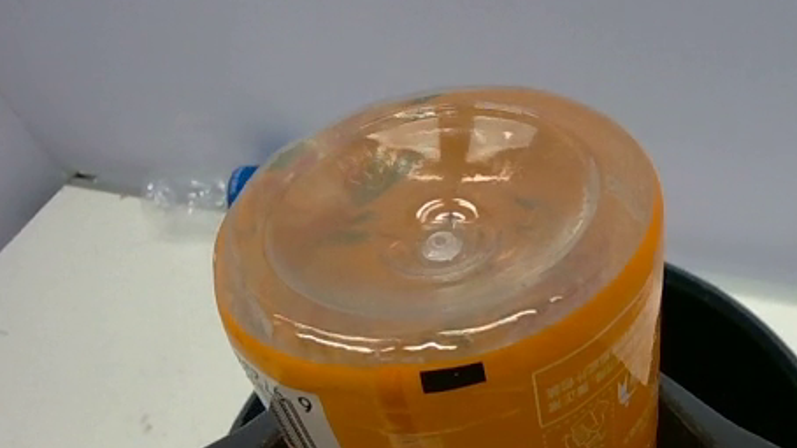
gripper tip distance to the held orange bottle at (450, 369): 2.6 inches
